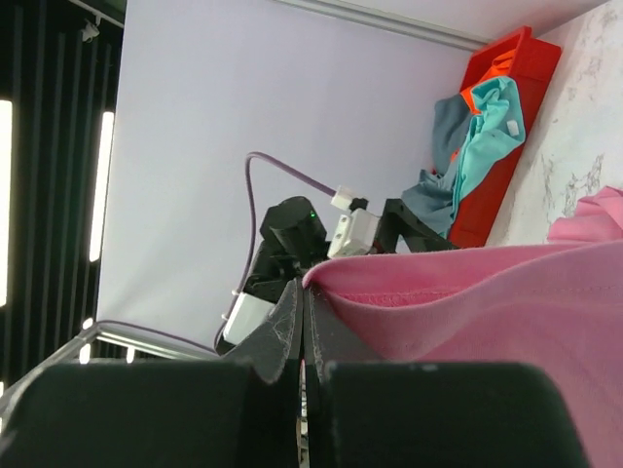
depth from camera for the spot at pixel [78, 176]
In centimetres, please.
259.7 centimetres
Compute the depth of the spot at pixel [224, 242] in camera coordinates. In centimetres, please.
106.8 centimetres
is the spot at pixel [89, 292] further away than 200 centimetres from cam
yes
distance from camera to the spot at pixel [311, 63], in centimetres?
93.0 centimetres
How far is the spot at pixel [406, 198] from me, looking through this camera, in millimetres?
740 millimetres
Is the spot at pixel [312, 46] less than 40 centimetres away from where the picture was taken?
no
